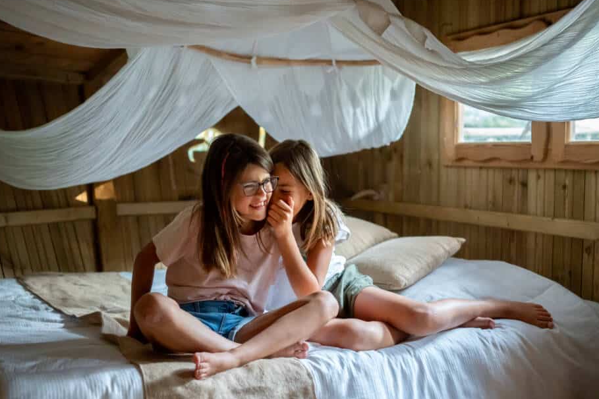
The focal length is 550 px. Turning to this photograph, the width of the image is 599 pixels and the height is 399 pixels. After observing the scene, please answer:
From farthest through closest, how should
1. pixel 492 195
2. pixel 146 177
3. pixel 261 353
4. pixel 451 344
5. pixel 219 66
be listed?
pixel 146 177 > pixel 492 195 > pixel 219 66 > pixel 451 344 > pixel 261 353

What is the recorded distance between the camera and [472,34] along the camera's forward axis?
114 inches

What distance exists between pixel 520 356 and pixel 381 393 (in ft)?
1.87

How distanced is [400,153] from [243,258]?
189 centimetres

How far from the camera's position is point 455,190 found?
10.0 feet

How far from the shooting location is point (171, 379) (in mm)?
1399

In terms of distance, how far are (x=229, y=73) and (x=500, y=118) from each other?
1.43 metres

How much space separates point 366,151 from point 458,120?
755 millimetres

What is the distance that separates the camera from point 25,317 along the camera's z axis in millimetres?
1950

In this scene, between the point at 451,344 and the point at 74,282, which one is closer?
the point at 451,344

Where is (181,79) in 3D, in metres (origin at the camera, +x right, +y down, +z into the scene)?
(-0.51, -0.52, 2.35)

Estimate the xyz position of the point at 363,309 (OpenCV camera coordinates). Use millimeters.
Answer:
(222, 383, 1902)

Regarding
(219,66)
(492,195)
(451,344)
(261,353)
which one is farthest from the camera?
(492,195)

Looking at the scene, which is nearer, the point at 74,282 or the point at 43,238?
the point at 74,282

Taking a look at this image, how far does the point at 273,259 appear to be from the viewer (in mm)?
1821

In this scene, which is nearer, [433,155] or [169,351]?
[169,351]

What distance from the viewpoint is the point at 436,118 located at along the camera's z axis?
3154 millimetres

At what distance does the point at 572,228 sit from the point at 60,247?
9.47 ft

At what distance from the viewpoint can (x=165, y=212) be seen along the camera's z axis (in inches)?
148

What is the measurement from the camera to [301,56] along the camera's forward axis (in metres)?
2.65

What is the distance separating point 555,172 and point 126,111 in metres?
1.96

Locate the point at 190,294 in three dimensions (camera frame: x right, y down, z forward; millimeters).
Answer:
(-336, 294, 1684)

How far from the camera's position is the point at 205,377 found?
1.41m
